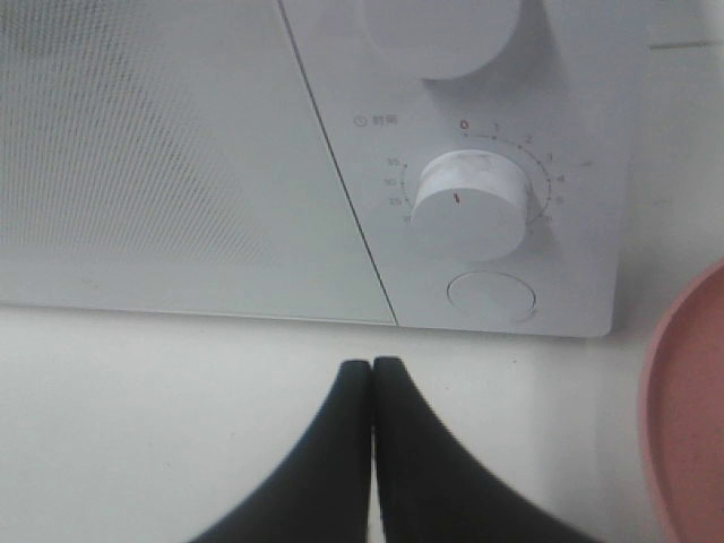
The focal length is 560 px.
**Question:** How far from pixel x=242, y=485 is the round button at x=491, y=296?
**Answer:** 5.5 inches

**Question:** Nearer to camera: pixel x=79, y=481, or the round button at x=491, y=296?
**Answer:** The round button at x=491, y=296 is nearer.

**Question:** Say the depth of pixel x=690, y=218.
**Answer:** About 11.7 inches from the camera.

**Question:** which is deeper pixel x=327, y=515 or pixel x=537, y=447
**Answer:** Pixel x=537, y=447, it's more distant.

